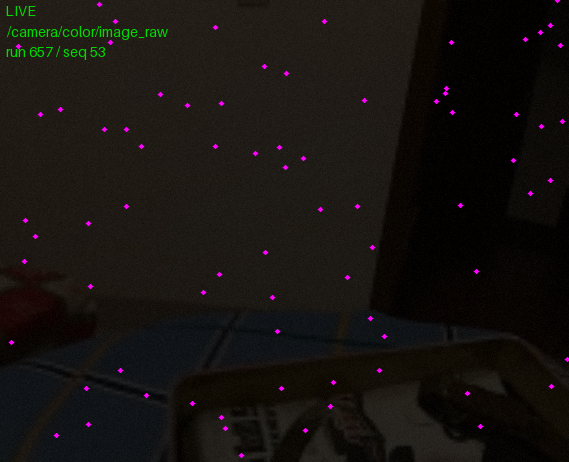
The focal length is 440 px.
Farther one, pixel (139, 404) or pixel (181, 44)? I think pixel (181, 44).
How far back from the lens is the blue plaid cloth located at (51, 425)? Estimated at 20.6 centimeters.
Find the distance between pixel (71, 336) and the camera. It's about 44.4 centimeters away.
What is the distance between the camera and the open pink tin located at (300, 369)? 21.1 centimeters.
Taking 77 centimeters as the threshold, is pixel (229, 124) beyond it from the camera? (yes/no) Yes.
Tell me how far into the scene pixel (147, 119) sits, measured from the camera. Roughly 120.5 centimeters from the viewpoint.
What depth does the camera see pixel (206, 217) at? The depth is 129.2 centimeters.
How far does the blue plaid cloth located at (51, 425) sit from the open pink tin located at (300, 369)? About 14.8 centimeters, straight-line.
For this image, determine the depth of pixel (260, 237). 130.4 centimeters from the camera.
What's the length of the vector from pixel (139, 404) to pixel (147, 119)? Straight line: 111.0 centimeters.
